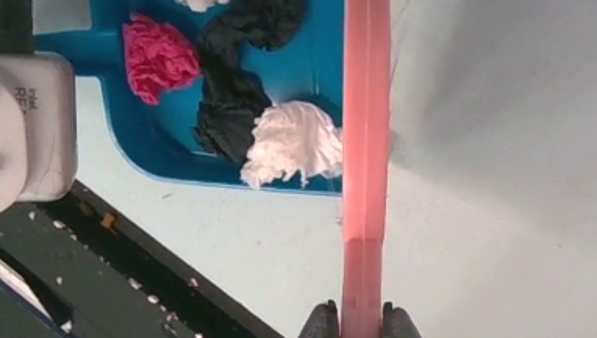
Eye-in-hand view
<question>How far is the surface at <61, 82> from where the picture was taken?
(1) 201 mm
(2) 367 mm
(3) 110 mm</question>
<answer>(1)</answer>
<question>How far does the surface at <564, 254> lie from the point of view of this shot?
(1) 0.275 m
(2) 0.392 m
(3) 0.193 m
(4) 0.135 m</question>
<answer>(1)</answer>
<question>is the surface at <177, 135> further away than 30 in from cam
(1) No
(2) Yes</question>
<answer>(1)</answer>
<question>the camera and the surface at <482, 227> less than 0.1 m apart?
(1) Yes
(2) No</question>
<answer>(2)</answer>
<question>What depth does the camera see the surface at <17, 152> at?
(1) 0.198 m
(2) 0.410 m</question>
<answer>(1)</answer>
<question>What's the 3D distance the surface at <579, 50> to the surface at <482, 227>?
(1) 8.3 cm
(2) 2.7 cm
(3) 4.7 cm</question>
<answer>(1)</answer>
